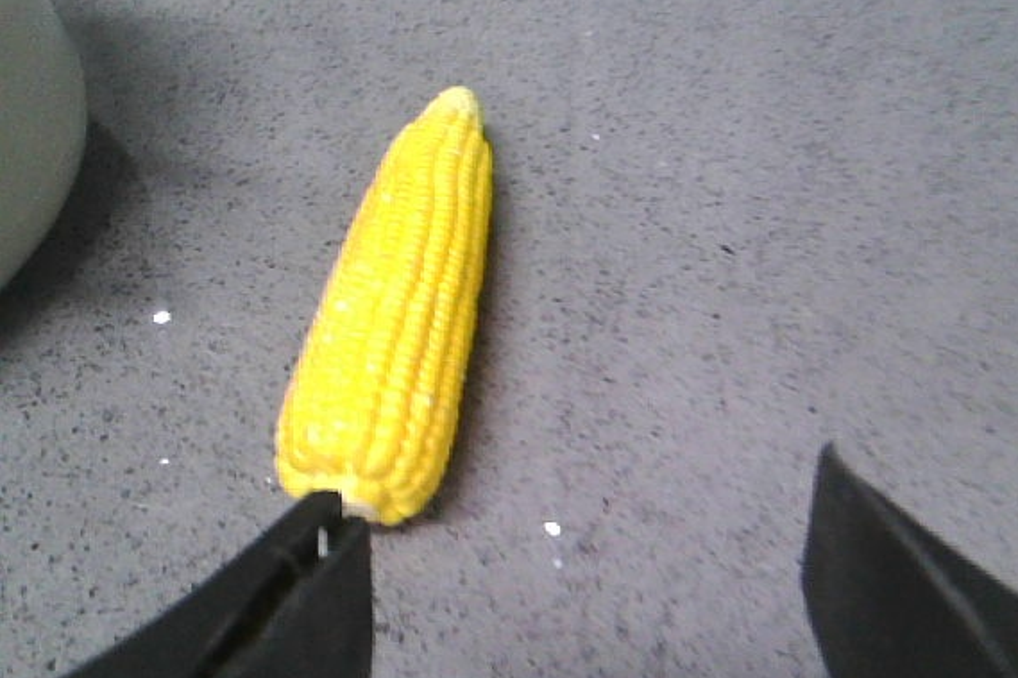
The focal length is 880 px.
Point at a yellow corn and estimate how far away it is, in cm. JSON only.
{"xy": [365, 428], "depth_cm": 24.5}
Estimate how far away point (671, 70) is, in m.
0.414
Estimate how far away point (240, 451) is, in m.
0.289
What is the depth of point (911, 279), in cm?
34.1
